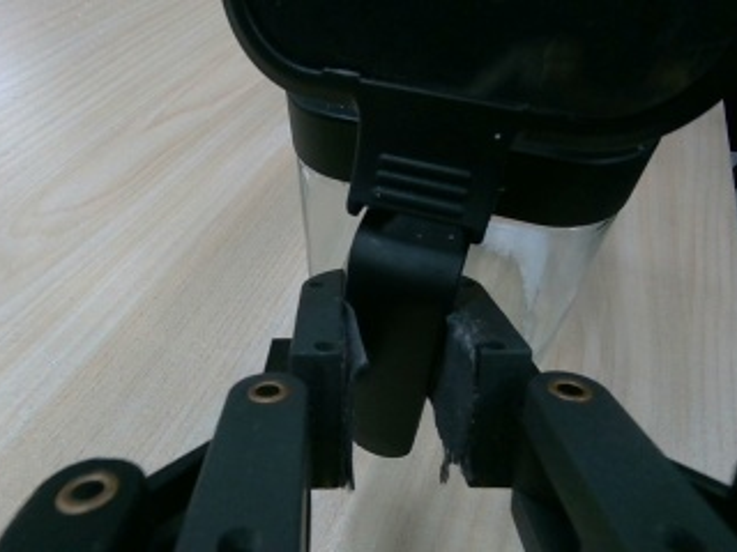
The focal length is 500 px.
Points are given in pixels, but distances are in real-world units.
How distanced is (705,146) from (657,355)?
0.138m

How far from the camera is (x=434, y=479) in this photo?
132 mm

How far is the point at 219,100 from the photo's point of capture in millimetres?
261

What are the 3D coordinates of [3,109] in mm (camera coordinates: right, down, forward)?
(-190, -87, 250)

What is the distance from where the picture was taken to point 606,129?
64 mm

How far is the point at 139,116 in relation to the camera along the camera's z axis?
0.249 metres

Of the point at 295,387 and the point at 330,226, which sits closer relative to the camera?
the point at 295,387

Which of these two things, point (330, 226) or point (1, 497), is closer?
point (330, 226)

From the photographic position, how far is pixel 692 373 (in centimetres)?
15.5

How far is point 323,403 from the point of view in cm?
7.0

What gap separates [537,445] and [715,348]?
13.3 cm

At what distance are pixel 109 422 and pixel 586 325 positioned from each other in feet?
0.492

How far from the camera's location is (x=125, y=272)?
0.580 ft

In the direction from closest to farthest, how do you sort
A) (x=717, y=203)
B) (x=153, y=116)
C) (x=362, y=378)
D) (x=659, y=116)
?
(x=659, y=116) < (x=362, y=378) < (x=717, y=203) < (x=153, y=116)

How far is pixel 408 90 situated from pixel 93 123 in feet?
0.766

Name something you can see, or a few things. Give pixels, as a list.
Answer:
- clear wall [551, 277]

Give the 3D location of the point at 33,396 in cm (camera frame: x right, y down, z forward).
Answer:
(-9.9, 3.6, 14.3)

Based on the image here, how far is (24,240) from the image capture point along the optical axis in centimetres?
18.6
